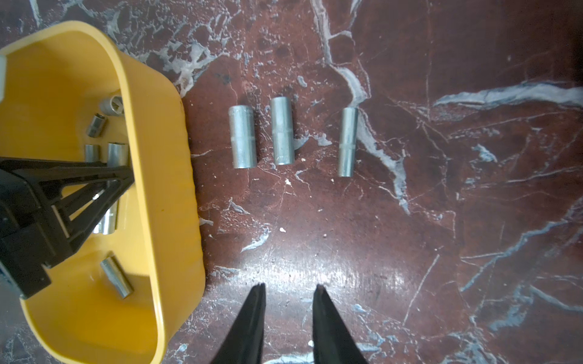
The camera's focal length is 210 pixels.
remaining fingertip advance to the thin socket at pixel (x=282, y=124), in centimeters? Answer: Approximately 9.6 centimeters.
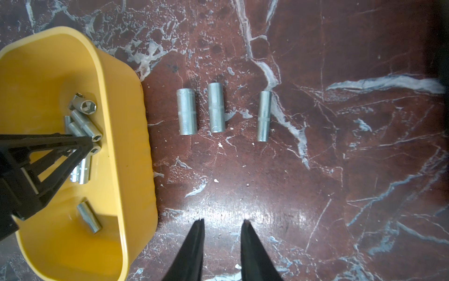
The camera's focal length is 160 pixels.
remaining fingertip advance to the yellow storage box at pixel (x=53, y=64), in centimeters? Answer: Approximately 14.5 centimeters.
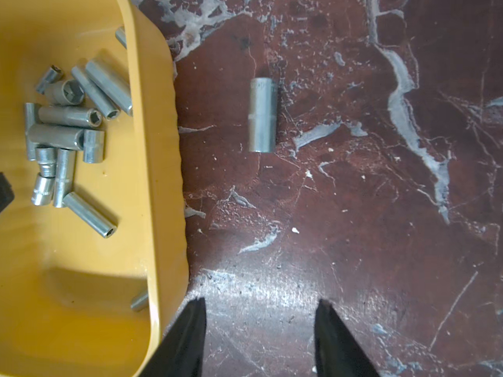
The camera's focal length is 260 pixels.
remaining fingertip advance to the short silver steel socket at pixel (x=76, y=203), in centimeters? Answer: Approximately 11.6 centimeters.
